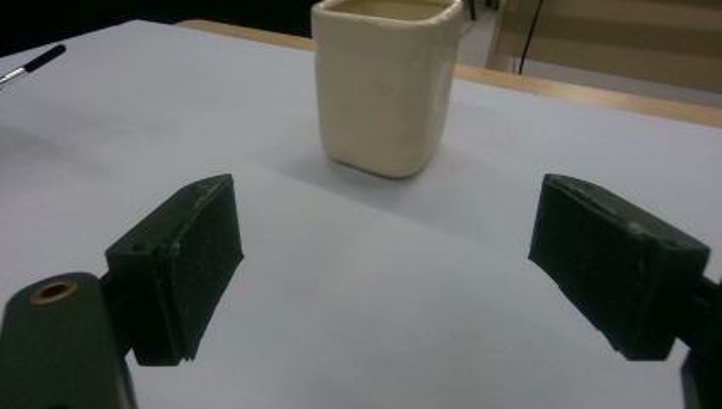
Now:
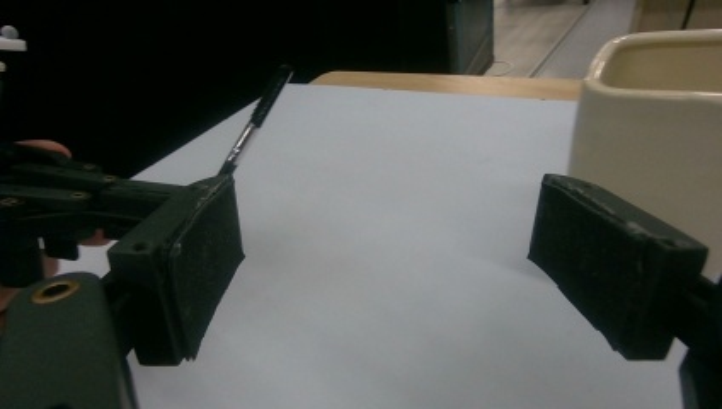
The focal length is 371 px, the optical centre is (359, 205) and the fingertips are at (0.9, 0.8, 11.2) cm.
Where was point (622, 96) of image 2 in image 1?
[338, 17]
